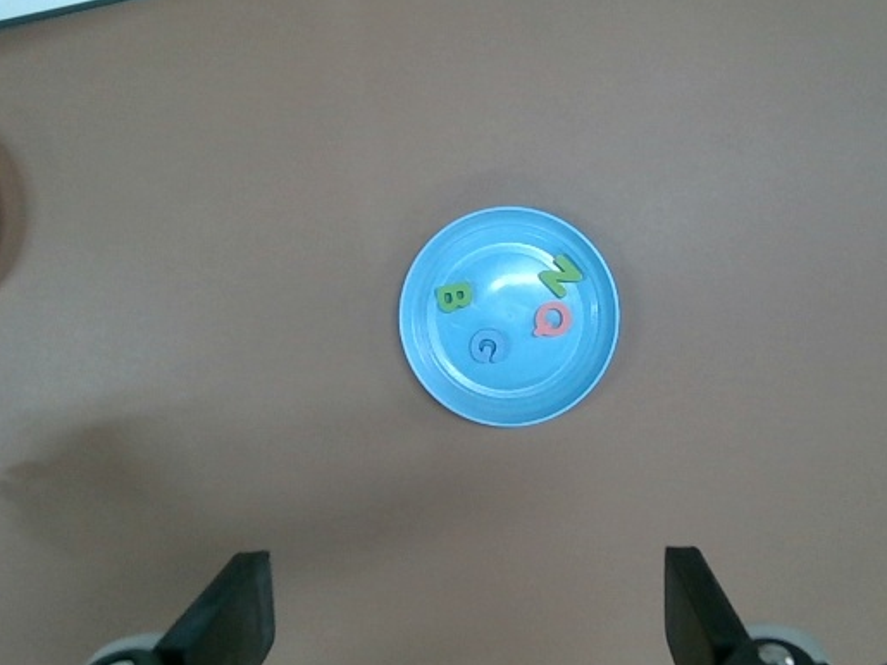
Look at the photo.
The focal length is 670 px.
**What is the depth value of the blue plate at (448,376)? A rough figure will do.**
61 cm.

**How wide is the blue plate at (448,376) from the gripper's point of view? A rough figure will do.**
20 cm.

